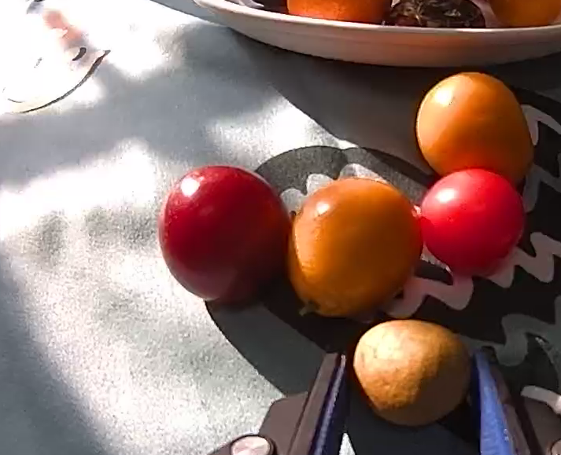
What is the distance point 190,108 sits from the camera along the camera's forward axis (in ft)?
0.678

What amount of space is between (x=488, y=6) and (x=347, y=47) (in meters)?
0.101

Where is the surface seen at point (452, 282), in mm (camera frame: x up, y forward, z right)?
(-17, 138, 51)

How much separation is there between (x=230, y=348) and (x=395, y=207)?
61 millimetres

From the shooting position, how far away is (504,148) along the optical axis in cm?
13.6

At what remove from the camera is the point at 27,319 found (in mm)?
153

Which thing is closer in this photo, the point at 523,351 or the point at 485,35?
the point at 523,351

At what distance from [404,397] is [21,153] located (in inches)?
7.99

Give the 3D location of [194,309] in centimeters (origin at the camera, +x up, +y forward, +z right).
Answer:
(-2.4, 14.6, -2.7)

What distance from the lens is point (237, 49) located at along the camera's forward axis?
0.743 ft

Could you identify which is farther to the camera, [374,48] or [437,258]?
[374,48]

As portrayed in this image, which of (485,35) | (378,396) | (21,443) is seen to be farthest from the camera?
(485,35)

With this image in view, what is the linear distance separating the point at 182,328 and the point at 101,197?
70mm

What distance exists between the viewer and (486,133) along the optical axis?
135 millimetres

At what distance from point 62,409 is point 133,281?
0.159 ft

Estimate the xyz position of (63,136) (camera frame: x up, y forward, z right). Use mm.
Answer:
(42, 212, -106)

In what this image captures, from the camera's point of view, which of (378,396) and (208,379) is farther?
(208,379)

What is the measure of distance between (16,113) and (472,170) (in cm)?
23.2

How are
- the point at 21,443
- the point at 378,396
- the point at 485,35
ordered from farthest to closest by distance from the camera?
the point at 485,35 → the point at 21,443 → the point at 378,396

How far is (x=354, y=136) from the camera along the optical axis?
17.8 centimetres

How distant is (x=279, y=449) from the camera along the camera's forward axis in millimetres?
82

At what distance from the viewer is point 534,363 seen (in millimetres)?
116

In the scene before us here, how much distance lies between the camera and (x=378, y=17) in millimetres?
190
